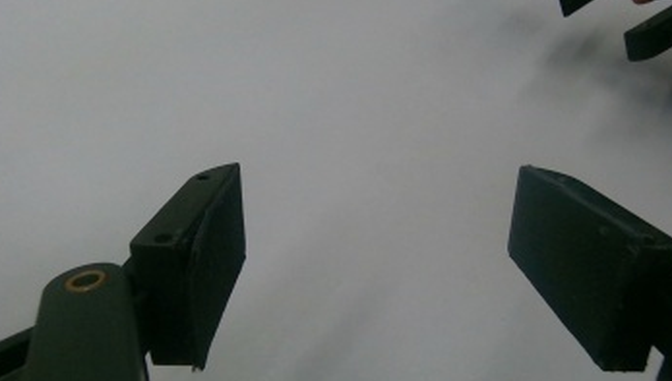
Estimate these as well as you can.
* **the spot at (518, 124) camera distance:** 27.6 centimeters
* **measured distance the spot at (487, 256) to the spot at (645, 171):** 14.1 centimeters
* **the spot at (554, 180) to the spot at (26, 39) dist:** 31.3 centimeters
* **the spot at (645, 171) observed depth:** 26.4 centimeters
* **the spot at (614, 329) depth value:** 7.3 centimeters
